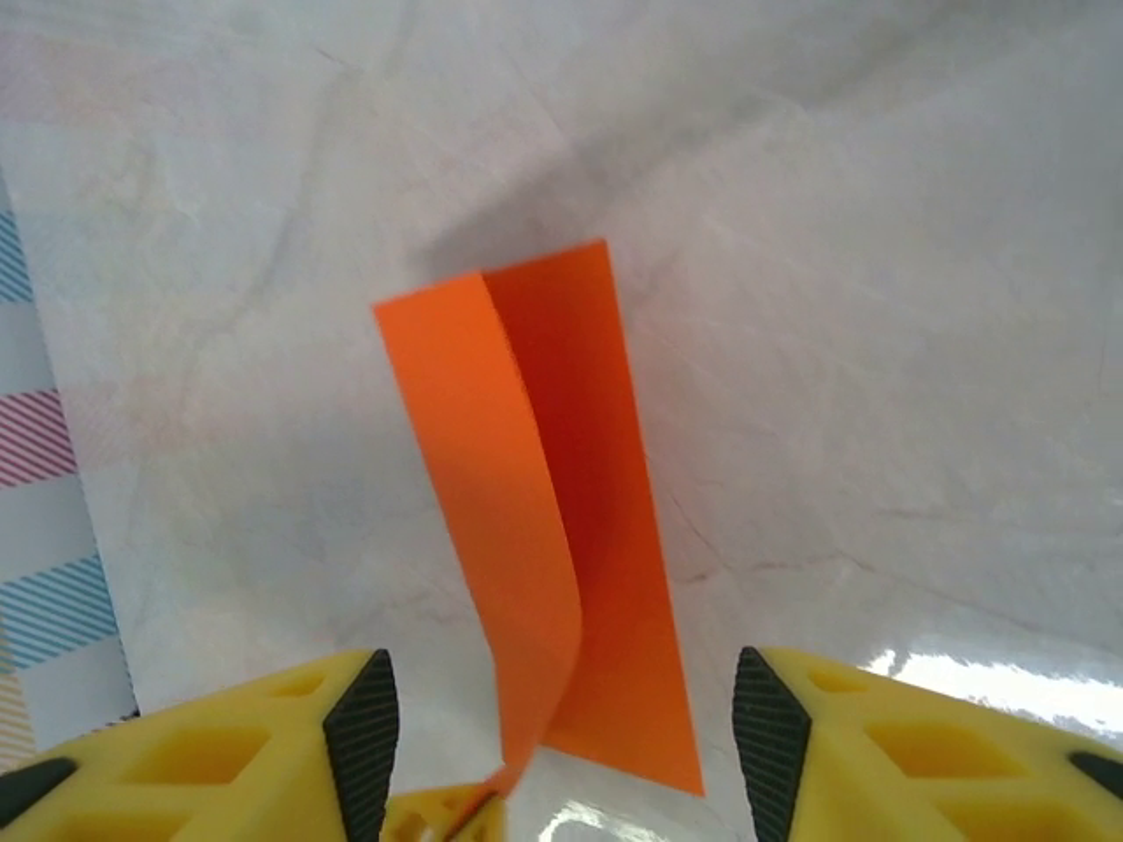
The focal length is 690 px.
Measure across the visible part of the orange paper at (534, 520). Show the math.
True size ≈ 18.9 cm
Endpoints: (490, 272), (576, 755)
Size in pixels = sqrt((576 - 490)^2 + (755 - 272)^2) = 491 px
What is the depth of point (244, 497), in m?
0.419
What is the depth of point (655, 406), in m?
0.214
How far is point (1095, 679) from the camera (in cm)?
15.3
